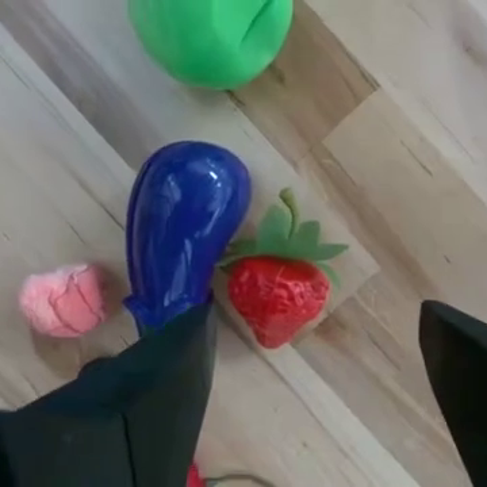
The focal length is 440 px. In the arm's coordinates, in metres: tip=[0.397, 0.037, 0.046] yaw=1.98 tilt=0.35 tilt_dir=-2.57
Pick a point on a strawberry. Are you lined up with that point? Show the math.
Strawberry: pixel (280, 275)
Spot straight below the gripper: (319, 301)
Error right in the image ≈ -0.013 m
Error up in the image ≈ 0.009 m
Image right, in the arm's axes = (cos(yaw), sin(yaw)) = (cos(1.98), sin(1.98)) = (-0.398, 0.917)
Image up, in the arm's axes = (-sin(yaw), cos(yaw)) = (-0.917, -0.398)
Move = error right × image right + error up × image up = -0.013 × (-0.398, 0.917) + 0.009 × (-0.917, -0.398) = (-0.003, -0.016) m
Goal = tip + move = (0.397, 0.037) + (-0.003, -0.016) = (0.394, 0.021) m
Length of the move = √((-0.003)² + (-0.016)²) = 0.016 m
Lined up (within 0.02 m)? 0.016 < 0.02, so yes
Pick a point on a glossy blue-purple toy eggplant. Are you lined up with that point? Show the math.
Glossy blue-purple toy eggplant: pixel (190, 196)
Spot straight below the gripper: (319, 301)
Error right in the image ≈ -0.040 m
Error up in the image ≈ 0.034 m
Image right, in the arm's axes = (cos(yaw), sin(yaw)) = (cos(1.98), sin(1.98)) = (-0.398, 0.917)
Image up, in the arm's axes = (-sin(yaw), cos(yaw)) = (-0.917, -0.398)
Move = error right × image right + error up × image up = -0.040 × (-0.398, 0.917) + 0.034 × (-0.917, -0.398) = (-0.015, -0.050) m
Goal = tip + move = (0.397, 0.037) + (-0.015, -0.050) = (0.382, -0.013) m
Length of the move = √((-0.015)² + (-0.050)²) = 0.052 m
Lined up (within 0.02 m)? 0.052 ≥ 0.02, so no
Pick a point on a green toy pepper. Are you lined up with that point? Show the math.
Green toy pepper: pixel (214, 39)
Spot straight below the gripper: (319, 301)
Error right in the image ≈ -0.030 m
Error up in the image ≈ 0.077 m
Image right, in the arm's axes = (cos(yaw), sin(yaw)) = (cos(1.98), sin(1.98)) = (-0.398, 0.917)
Image up, in the arm's axes = (-sin(yaw), cos(yaw)) = (-0.917, -0.398)
Move = error right × image right + error up × image up = -0.030 × (-0.398, 0.917) + 0.077 × (-0.917, -0.398) = (-0.059, -0.058) m
Goal = tip + move = (0.397, 0.037) + (-0.059, -0.058) = (0.338, -0.021) m
Length of the move = √((-0.059)² + (-0.058)²) = 0.083 m
Lined up (within 0.02 m)? 0.083 ≥ 0.02, so no
